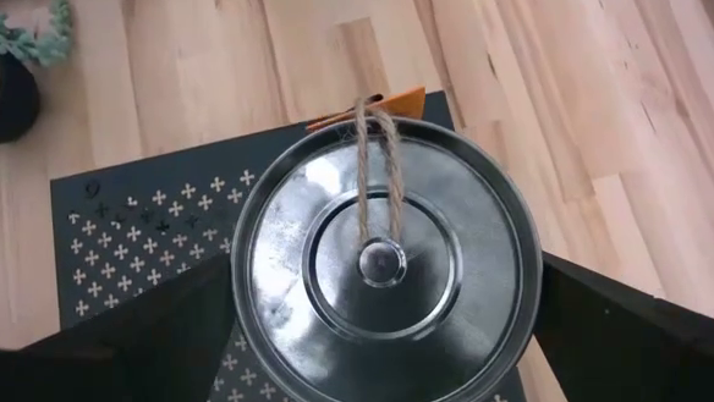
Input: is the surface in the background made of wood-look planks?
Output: yes, it has light wood-look planks.
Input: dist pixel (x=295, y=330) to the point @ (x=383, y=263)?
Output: 2.5 cm
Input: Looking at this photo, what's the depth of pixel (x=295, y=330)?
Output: 8.9 cm
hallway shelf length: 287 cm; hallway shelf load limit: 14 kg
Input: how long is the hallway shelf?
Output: 287 cm
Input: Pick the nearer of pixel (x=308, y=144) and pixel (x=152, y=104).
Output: pixel (x=308, y=144)
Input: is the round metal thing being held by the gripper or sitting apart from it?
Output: it looks like it's held between the gripper's dark fingers.
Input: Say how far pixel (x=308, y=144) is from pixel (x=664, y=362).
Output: 8.1 cm
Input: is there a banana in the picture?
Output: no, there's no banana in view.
